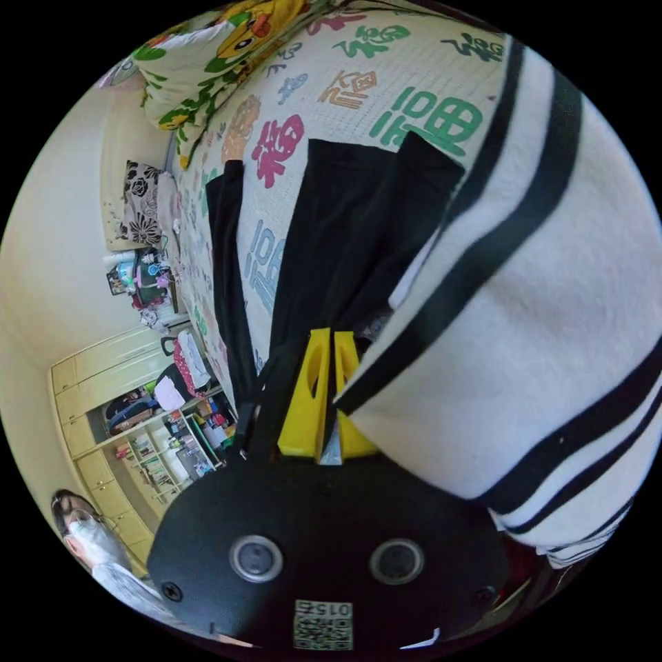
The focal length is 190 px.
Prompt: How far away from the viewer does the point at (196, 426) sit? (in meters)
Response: roughly 1.752 m

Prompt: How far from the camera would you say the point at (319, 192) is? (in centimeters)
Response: roughly 16.0 cm

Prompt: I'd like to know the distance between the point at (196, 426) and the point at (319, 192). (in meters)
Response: roughly 2.513 m

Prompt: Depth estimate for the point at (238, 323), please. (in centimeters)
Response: roughly 37.6 cm

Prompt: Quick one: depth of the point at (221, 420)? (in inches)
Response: roughly 84.0 in

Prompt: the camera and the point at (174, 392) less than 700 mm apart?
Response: nope

